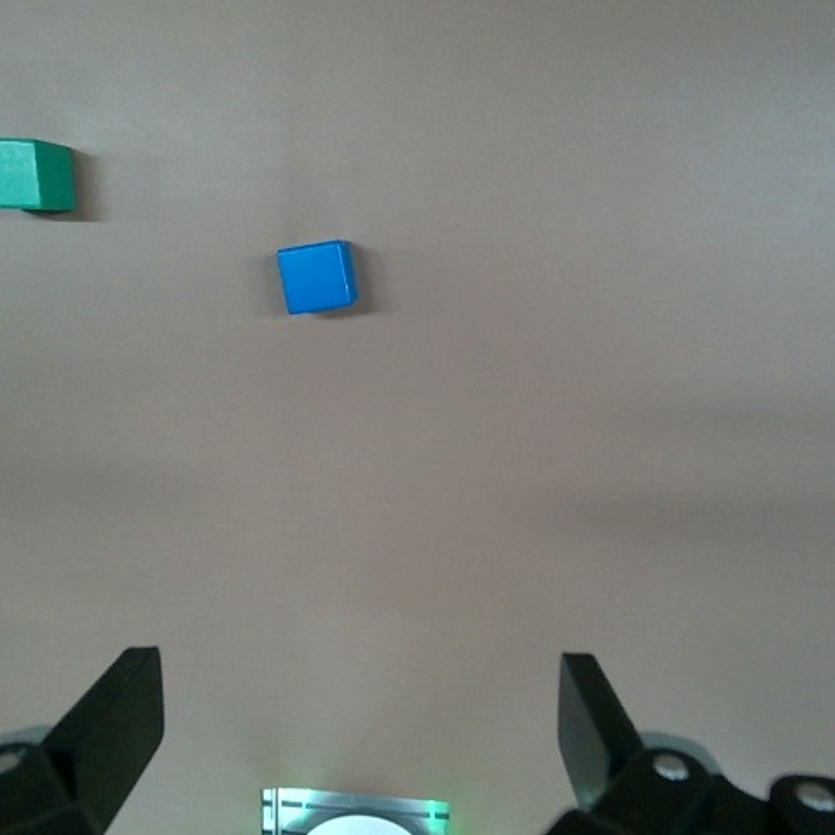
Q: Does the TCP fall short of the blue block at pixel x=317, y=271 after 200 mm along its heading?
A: yes
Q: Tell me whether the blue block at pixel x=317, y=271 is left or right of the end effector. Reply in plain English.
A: The blue block at pixel x=317, y=271 is positioned to the gripper's left.
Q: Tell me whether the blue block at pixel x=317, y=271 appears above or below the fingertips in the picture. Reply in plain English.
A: In the picture, the blue block at pixel x=317, y=271 is above the fingertips.
